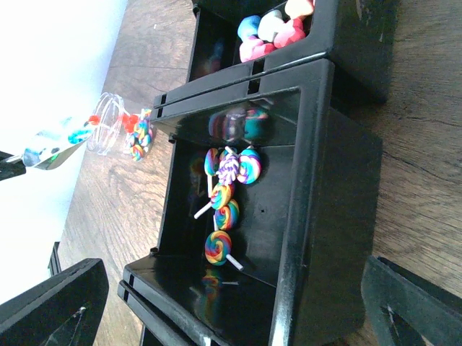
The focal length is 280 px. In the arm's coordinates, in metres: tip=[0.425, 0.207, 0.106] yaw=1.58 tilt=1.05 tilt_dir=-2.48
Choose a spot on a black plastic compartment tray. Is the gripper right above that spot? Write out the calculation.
Black plastic compartment tray: at (302, 238)
Going straight down, the gripper lands at: (354, 271)
Gap right in the picture ≈ 0.019 m, ignoring height (the point only appears left of the landing spot because of the viewpoint)
Gap up in the picture ≈ 0.012 m
Picture right, in the arm's axes = (cos(yaw), sin(yaw)) = (cos(1.58), sin(1.58)) = (-0.009, 1.000)
Picture up, in the arm's axes = (-sin(yaw), cos(yaw)) = (-1.000, -0.009)
Move = gap right × picture right + gap up × picture up = 0.019 × (-0.009, 1.000) + 0.012 × (-1.000, -0.009) = (-0.012, 0.019) m
Goal = tip + move = (0.425, 0.207) + (-0.012, 0.019) = (0.413, 0.226) m
Length of the move = √((-0.012)² + 0.019²) = 0.022 m
Lined up (within 0.02 m)? 0.022 ≥ 0.02, so no
